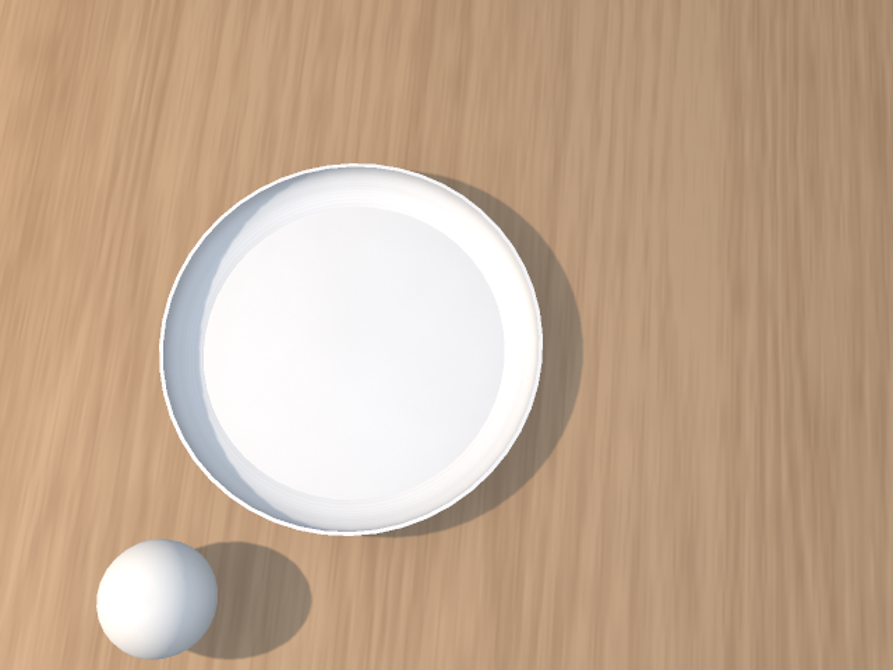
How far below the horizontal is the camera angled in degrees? 75
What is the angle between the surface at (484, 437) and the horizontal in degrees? 24
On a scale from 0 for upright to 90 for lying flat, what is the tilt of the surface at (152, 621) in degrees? 65
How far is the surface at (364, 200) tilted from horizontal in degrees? 23
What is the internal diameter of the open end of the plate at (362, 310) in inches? 6
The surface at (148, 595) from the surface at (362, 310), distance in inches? 5
